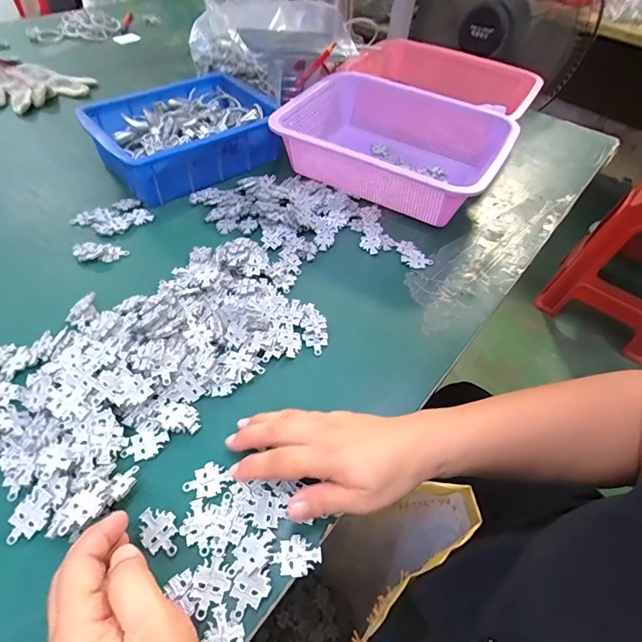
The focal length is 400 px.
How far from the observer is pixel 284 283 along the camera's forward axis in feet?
1.491

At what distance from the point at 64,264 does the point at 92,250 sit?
1.42 inches

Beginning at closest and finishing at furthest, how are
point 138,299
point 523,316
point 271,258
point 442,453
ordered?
point 442,453 < point 138,299 < point 271,258 < point 523,316

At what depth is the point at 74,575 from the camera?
21.9cm

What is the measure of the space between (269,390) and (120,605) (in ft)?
0.631

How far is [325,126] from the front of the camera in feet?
2.014

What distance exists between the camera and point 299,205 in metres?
0.525

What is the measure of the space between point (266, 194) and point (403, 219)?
18.7 centimetres

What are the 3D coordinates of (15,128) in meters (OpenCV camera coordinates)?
(-0.485, -0.305, 0.638)

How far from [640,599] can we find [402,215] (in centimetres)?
45.8

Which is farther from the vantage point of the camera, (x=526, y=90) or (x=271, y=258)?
(x=526, y=90)

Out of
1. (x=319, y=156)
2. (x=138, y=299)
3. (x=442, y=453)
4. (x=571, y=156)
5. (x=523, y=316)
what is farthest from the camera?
(x=523, y=316)

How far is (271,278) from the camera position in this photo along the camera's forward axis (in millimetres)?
458

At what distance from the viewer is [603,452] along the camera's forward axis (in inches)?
11.80

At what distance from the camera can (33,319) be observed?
1.333 ft

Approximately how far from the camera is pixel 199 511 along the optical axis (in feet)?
0.984

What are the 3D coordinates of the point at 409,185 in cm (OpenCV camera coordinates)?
(10.7, -16.3, 48.4)

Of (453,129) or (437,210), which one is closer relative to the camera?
(437,210)

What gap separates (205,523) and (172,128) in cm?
46.7

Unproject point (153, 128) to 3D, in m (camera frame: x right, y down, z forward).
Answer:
(-0.216, -0.248, 0.518)

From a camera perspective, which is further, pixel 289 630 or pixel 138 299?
pixel 289 630

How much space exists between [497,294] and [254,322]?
0.931 feet

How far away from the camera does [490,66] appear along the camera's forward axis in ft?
2.359
